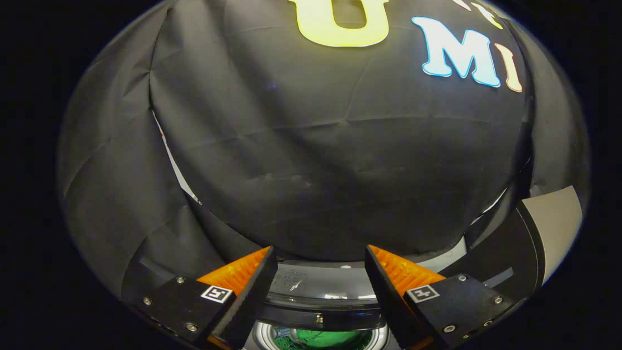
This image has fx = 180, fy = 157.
Q: dist the washing machine at (321, 288) to the point at (279, 77)?
A: Estimated: 588 millimeters.
Q: Looking at this photo, what's the depth of the point at (215, 232)?
A: Maybe 628 millimeters.
Q: I need to know: is the point at (279, 77) over 600 millimeters from the camera?
A: no
Q: In three-dimensional space, how far apart are the point at (265, 209) and the point at (309, 286)?
A: Close to 436 millimeters.
Q: Tell me the distance between the camera and the washing machine at (321, 288).
A: The depth is 266 millimeters.
Q: i need the depth for the point at (373, 59)
A: 421 millimeters from the camera.
